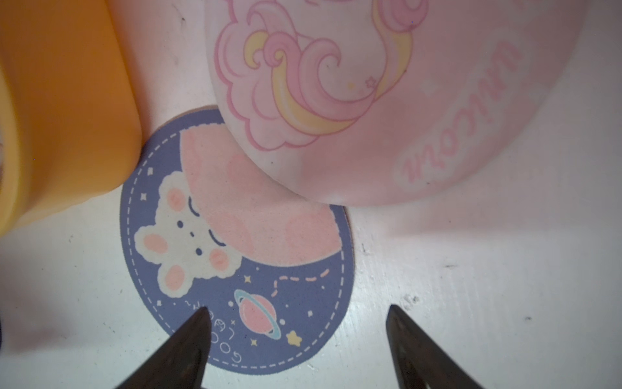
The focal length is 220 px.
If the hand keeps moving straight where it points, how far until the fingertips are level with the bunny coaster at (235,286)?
roughly 4.9 cm
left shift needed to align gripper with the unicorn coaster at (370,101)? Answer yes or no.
no
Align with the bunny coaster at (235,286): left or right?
left
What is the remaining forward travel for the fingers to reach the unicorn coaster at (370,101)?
roughly 6.1 cm
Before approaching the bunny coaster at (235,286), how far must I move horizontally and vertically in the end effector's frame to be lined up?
left by 4.9 cm, then down by 3.7 cm
